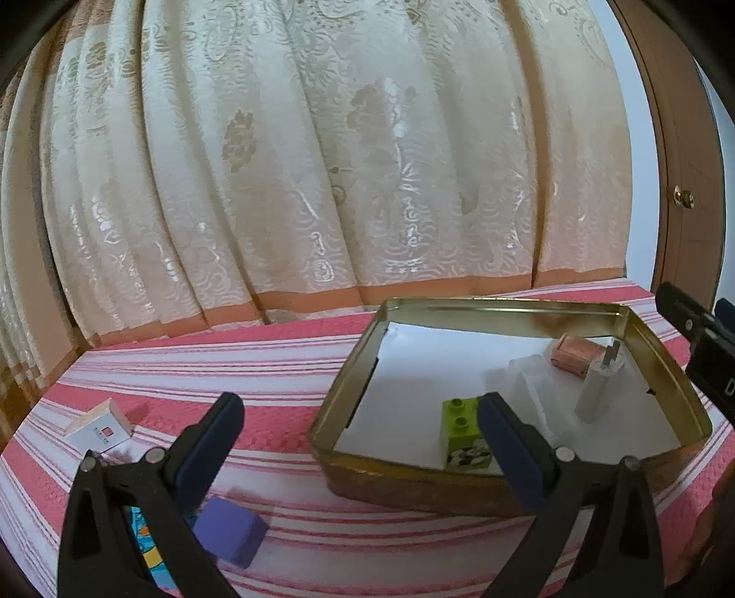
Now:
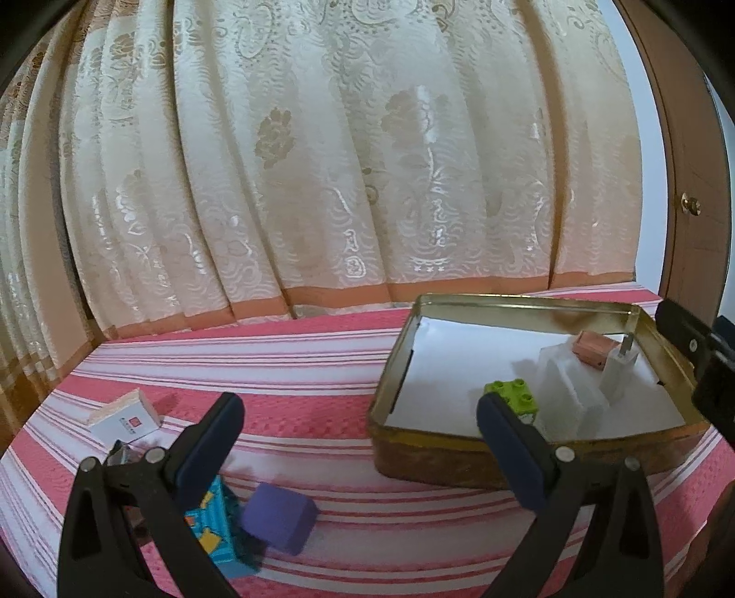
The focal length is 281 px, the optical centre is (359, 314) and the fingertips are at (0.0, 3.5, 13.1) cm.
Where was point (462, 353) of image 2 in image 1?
[431, 361]
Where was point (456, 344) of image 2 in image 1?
[427, 351]
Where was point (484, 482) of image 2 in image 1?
[439, 507]
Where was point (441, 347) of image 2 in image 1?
[410, 355]
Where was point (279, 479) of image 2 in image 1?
[233, 492]
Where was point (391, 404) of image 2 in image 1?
[346, 420]
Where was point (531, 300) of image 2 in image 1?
[508, 302]
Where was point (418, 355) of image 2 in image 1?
[383, 364]
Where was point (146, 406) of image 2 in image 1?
[117, 416]
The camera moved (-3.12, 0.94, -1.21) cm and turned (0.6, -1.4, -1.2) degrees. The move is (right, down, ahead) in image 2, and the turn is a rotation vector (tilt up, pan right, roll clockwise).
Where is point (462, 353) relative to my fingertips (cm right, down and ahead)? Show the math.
Same point in image 1: (431, 361)
Lens distortion: too large to triangulate
Depth ≈ 27.2 cm
Right of the camera ≈ 10.6 cm
Down from the camera ≈ 3.9 cm
From the fingertips = (right, down, depth) - fingertips = (10.6, 3.9, 27.2) - (0.0, 3.5, 13.1) = (10.6, 0.4, 14.1) cm
Between the fingers? no
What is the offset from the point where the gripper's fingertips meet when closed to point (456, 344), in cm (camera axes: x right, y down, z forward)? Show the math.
Same point in image 1: (427, 351)
Lens distortion: too large to triangulate
Depth ≈ 28.4 cm
Right of the camera ≈ 10.3 cm
Down from the camera ≈ 3.2 cm
From the fingertips = (right, down, depth) - fingertips = (10.3, 3.2, 28.4) - (0.0, 3.5, 13.1) = (10.3, -0.3, 15.3) cm
Between the fingers? no
